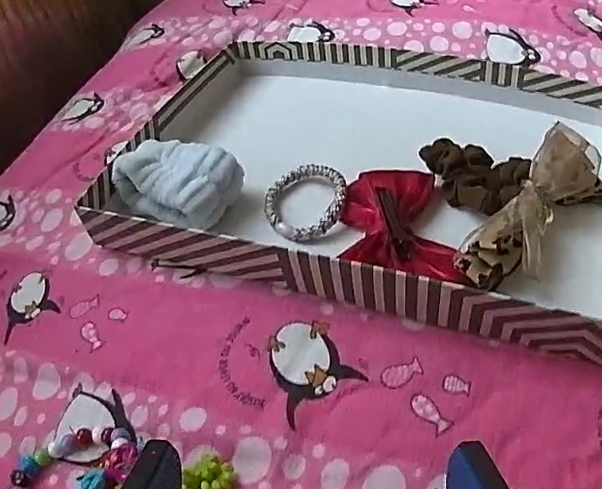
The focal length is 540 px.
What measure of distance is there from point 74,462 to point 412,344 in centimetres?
18.3

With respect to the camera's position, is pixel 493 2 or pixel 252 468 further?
pixel 493 2

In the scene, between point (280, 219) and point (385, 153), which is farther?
point (385, 153)

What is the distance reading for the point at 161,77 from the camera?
48.8 cm

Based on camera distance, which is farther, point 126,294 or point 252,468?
point 126,294

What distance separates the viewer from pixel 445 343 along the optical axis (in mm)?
260

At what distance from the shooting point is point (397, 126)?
391 mm

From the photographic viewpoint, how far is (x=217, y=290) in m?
0.305

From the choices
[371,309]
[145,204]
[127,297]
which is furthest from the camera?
[145,204]

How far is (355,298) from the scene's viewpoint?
275mm

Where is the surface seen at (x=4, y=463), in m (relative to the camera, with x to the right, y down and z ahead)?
(-0.162, 0.113, 0.243)

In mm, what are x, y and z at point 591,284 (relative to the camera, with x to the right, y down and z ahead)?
(163, 18, 272)

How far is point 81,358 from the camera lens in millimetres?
284

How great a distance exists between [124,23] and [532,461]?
30.94 inches

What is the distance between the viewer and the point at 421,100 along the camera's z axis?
1.351ft

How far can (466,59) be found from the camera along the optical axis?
38.7cm

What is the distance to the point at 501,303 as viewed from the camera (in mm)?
233

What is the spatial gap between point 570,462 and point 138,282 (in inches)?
10.17

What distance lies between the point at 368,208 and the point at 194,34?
33.4 cm

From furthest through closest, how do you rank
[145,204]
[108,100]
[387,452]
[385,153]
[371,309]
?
[108,100] > [385,153] > [145,204] > [371,309] > [387,452]

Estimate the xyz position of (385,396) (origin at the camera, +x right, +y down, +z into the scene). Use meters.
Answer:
(0.040, 0.071, 0.245)

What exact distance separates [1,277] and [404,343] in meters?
0.278

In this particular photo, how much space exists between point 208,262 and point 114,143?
186 millimetres
